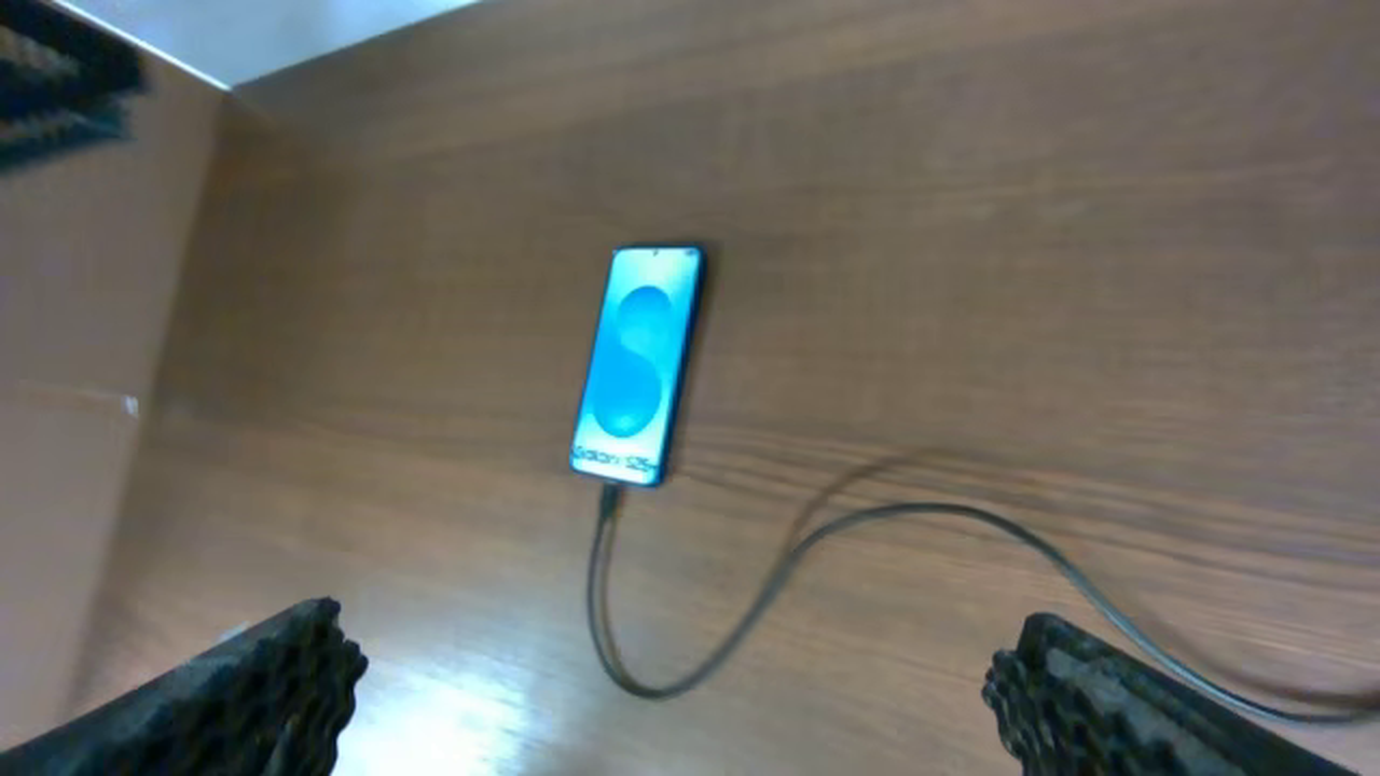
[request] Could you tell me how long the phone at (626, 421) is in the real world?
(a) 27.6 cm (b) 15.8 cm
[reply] (b) 15.8 cm
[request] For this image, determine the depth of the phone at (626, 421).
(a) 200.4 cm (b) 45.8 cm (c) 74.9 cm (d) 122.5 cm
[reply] (b) 45.8 cm
